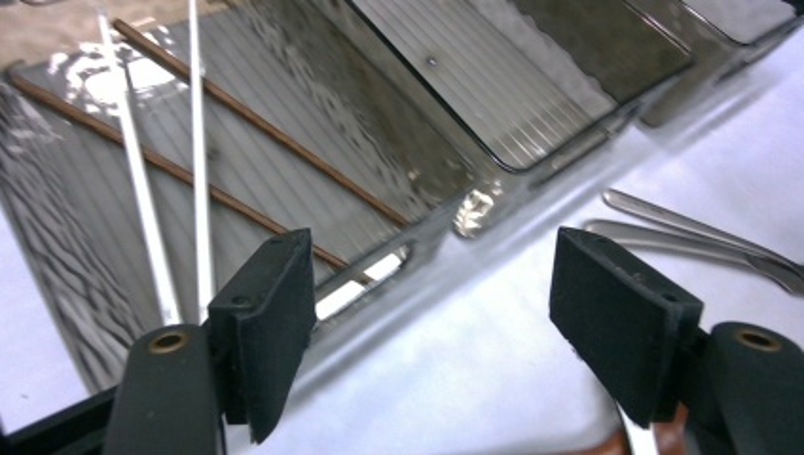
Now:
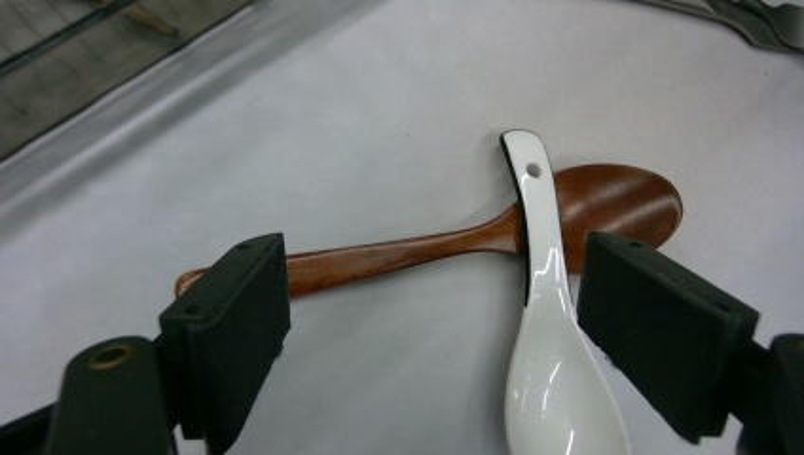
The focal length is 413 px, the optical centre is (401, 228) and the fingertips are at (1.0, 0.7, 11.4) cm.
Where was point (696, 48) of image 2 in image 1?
[743, 293]
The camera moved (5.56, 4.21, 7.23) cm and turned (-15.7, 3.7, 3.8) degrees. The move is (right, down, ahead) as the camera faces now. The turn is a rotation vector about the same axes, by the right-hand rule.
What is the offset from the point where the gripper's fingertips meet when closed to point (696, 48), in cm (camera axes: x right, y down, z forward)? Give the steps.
Match in image 1: (743, 293)
Lens distortion: small
With the camera's turn undone = (743, 293) rotated by (15.7, -3.7, -3.8) degrees = (701, 158)
Disparity in y = 158 - 48 = 110 px
Pixels from centre = 158 - 228 = -70 px
Depth = (focal length * move down - pixels from centre * move ahead) / disparity = (413 * 4.21 - (-70) * 7.23) / 110 = (1738.73 - (-506.1)) / 110 = 2244.83 / 110 = 20.4 cm
Right of the camera: about 14.7 cm
Down from the camera: about -9.0 cm
Offset = (right, down, depth) - fingertips = (14.7, -9.0, 20.4) - (1.0, 0.7, 11.4) = (13.7, -9.7, 9.0) cm
If I closed now, would that point be between the fingertips? no
